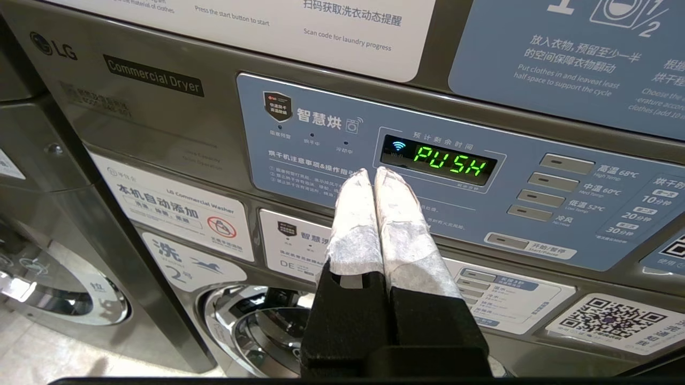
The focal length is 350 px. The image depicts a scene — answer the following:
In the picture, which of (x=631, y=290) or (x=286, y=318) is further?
(x=286, y=318)

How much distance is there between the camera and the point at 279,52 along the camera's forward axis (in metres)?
0.196

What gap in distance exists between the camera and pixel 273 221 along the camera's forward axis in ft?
1.049

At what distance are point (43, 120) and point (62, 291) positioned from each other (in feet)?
1.890

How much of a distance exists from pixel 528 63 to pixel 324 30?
0.102 m

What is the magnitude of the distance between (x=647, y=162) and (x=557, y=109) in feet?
0.203

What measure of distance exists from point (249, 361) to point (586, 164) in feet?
2.237

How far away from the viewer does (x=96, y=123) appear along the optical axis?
0.297m

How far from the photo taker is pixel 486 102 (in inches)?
7.32

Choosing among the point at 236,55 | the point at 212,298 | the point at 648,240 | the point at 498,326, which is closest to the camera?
the point at 236,55

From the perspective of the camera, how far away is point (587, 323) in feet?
1.075

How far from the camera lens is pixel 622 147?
18.6 cm

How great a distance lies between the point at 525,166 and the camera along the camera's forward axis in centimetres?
20.8

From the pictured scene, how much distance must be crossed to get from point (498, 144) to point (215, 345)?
70.7 cm

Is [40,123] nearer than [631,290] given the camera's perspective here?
No

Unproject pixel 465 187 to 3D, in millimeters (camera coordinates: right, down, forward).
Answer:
(80, -4, 231)

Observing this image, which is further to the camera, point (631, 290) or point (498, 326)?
point (498, 326)

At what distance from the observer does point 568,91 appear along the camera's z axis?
172 mm

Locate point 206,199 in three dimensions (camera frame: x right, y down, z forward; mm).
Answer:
(-131, 5, 328)

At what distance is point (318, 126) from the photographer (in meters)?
0.225

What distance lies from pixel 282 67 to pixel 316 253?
19.2 centimetres

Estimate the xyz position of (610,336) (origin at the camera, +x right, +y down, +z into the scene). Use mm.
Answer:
(258, 139, 337)

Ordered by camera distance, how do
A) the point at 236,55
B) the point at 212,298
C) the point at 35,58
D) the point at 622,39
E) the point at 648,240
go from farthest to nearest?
the point at 212,298 > the point at 35,58 > the point at 648,240 > the point at 236,55 > the point at 622,39
